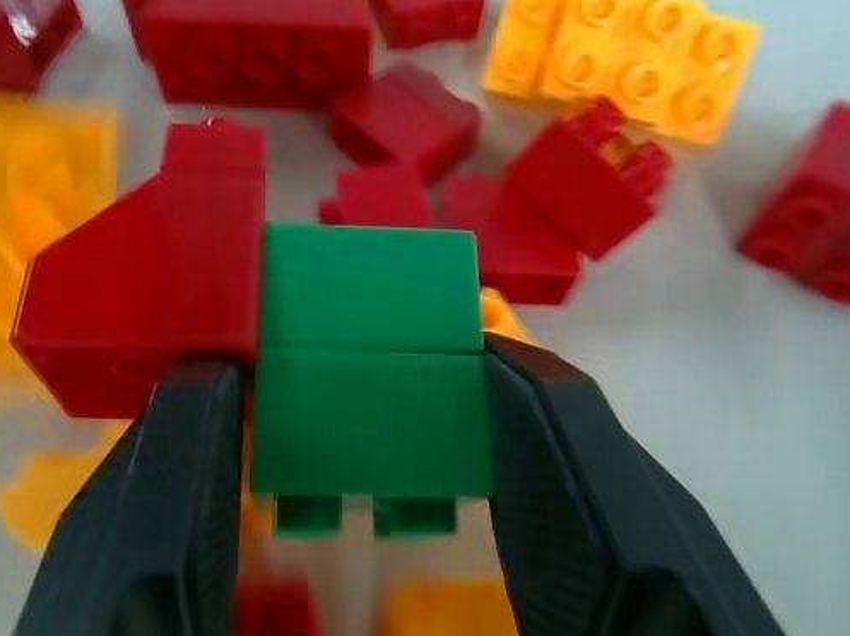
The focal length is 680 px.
How much jaw opening does the green block require? Reply in plain English.

About 31 mm across.

Quick one: depth of the green block? Reply in plain English.

The depth is 93 mm.

How far from the camera would you say the red brick is? Reply in plain English.

I'd say 91 mm.

